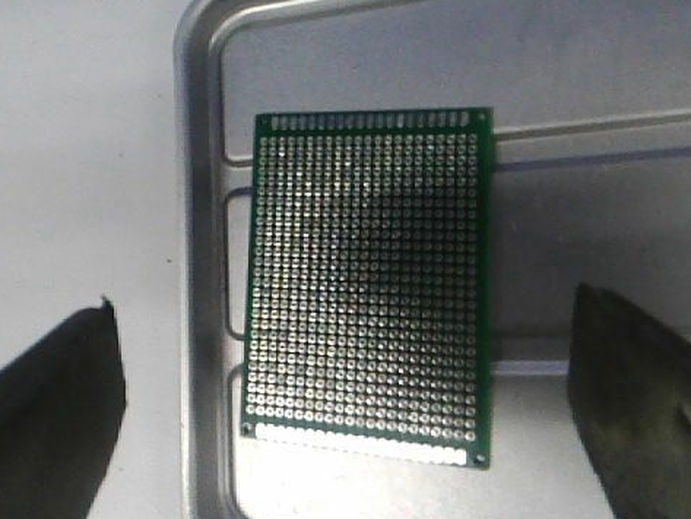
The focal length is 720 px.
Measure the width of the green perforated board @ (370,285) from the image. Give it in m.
0.060 meters

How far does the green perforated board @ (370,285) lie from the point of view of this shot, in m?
0.173 meters

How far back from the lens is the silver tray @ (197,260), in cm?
18.7 centimeters

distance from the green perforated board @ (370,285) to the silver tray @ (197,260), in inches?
1.8 inches

